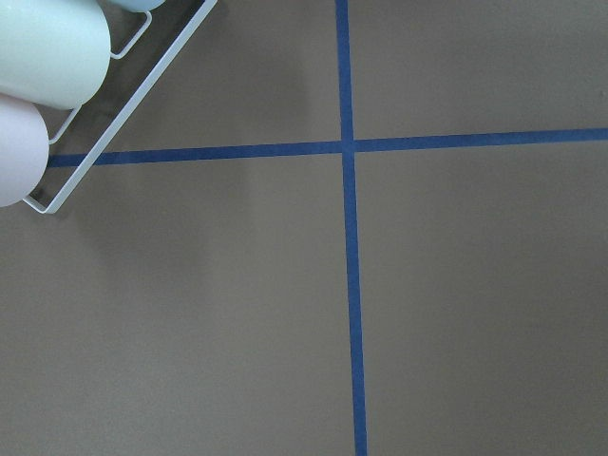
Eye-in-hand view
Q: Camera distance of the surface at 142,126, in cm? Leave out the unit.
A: 35.4
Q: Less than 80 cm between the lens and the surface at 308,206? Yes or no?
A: yes
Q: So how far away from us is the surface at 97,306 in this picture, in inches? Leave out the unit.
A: 14.2
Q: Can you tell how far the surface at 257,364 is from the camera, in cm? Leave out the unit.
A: 35.9
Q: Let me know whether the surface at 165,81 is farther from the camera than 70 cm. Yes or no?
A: no
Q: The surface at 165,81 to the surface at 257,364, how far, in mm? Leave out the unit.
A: 239
